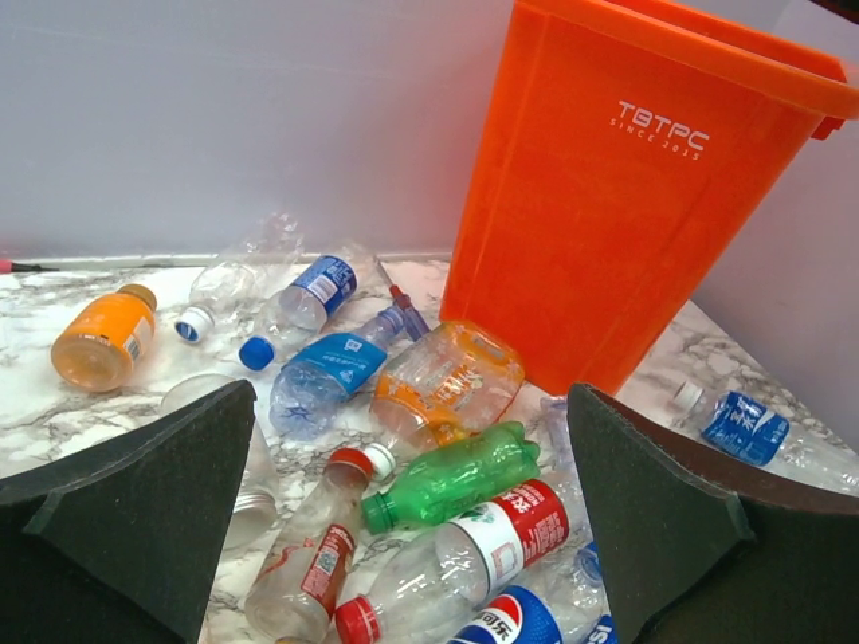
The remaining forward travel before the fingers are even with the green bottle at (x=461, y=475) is 10.7 centimeters.
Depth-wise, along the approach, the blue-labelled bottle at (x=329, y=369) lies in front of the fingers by 21.0 centimeters.
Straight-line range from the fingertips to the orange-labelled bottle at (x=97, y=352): 40.8 centimeters.
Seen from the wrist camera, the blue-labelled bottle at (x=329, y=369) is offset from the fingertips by 9.2 centimeters to the left.
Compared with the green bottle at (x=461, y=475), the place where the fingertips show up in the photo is higher.
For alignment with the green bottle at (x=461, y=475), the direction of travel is right.
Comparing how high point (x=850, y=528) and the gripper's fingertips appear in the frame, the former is lower.
